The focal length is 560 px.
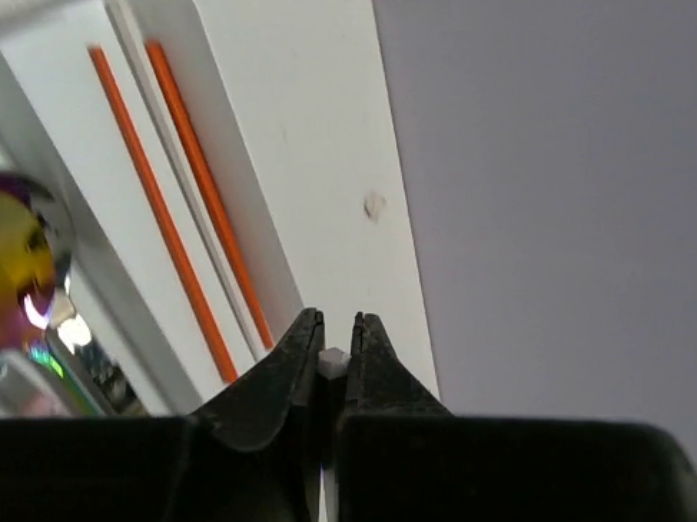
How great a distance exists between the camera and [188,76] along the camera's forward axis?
25.2 cm

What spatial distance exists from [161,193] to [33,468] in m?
0.246

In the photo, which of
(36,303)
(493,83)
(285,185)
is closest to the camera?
(36,303)

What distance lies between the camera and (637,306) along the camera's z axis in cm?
43.9

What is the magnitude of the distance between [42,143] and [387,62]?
0.289 metres

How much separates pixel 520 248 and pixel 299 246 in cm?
19.7

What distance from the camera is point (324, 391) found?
110 millimetres

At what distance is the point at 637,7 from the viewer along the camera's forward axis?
1.058 feet

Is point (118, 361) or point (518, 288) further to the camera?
point (518, 288)

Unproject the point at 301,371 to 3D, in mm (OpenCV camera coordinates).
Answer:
(-8, 19, 100)

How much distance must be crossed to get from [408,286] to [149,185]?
0.309m

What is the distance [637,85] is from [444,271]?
23.0cm

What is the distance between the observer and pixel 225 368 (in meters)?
0.317

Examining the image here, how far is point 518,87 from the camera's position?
15.19 inches

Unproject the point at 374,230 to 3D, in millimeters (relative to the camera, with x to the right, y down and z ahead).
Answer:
(21, -24, 451)

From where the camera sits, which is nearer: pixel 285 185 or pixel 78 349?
pixel 78 349

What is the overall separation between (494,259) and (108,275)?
33.5 cm

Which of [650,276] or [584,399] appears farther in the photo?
[584,399]

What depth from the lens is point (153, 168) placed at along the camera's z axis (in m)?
0.262

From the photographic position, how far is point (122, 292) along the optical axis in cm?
24.5

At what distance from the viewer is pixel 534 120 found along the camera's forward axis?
1.294ft

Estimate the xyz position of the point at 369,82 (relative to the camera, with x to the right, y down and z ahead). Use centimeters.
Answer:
(1.6, -13.2, 41.4)

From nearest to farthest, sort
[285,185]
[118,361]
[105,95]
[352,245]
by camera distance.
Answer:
[105,95], [118,361], [285,185], [352,245]
